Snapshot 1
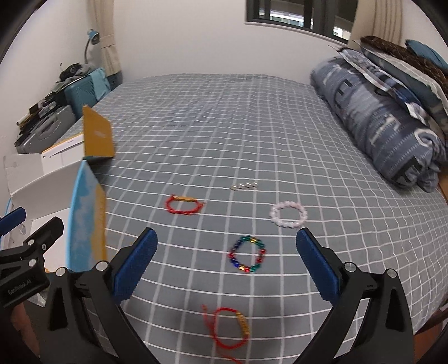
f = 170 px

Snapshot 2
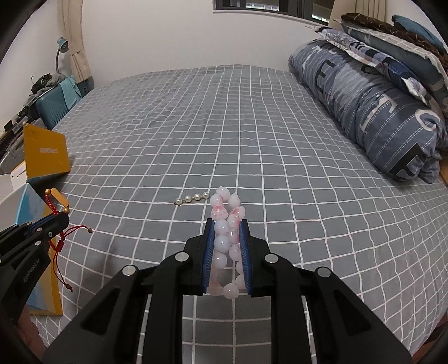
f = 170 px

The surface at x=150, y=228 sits 9.9 inches from the camera.
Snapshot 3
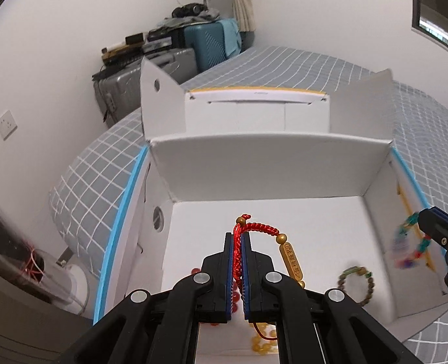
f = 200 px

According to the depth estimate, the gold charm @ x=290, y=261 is 4.8 inches from the camera.
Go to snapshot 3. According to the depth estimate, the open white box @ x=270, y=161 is 9.8 inches from the camera.
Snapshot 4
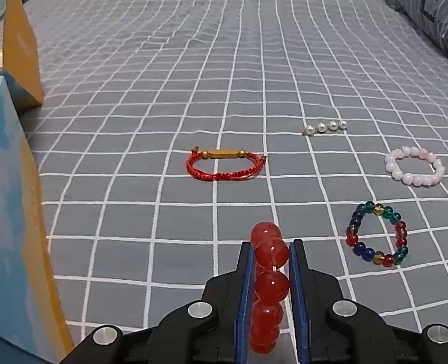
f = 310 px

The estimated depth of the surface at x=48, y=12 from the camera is 32.0 inches.
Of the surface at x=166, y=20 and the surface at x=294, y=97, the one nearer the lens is the surface at x=294, y=97.
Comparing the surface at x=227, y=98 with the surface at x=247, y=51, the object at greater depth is the surface at x=247, y=51.
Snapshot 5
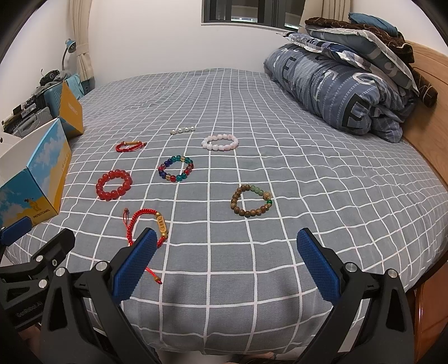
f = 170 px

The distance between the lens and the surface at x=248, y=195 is 10.3 inches.
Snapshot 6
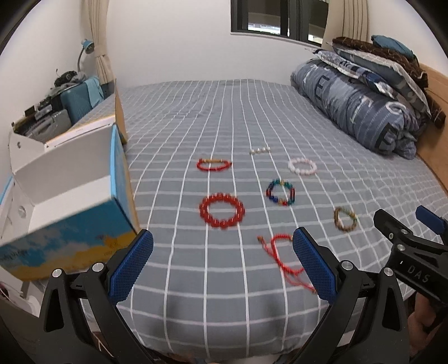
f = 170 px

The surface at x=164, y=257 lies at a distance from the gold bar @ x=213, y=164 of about 9.2 inches.
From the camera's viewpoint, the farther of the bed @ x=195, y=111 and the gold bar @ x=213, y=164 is the bed.
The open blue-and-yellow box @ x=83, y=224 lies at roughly 5.8 inches from the camera.
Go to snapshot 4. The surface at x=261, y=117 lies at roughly 14.6 inches from the camera.
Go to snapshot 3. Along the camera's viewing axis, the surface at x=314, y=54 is 35.3 inches out.
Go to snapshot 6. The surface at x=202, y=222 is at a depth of 10.6 inches.
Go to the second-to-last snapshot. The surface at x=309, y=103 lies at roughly 23.9 inches from the camera.
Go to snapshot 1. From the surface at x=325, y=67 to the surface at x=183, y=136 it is 35.2 inches.
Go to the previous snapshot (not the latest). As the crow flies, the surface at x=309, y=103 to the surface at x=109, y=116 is 33.3 inches.
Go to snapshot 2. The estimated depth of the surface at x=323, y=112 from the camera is 23.8 inches.
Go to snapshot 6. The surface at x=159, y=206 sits 11.5 inches from the camera.
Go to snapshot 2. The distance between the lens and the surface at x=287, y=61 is 32.2 inches.
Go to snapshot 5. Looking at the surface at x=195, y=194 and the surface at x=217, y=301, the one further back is the surface at x=195, y=194.
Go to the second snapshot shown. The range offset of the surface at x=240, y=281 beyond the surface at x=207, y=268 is 0.8 inches.
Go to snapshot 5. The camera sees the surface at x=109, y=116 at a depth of 22.4 inches.
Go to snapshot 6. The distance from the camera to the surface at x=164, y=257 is 8.5 inches.
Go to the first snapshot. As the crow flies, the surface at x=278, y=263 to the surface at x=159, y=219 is 9.2 inches.
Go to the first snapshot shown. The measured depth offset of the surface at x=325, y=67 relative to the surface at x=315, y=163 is 10.0 inches.
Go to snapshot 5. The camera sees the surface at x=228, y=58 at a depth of 39.3 inches.
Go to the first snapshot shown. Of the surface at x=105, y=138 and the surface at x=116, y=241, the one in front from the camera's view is the surface at x=116, y=241.
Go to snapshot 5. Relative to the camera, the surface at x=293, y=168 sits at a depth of 12.3 inches.
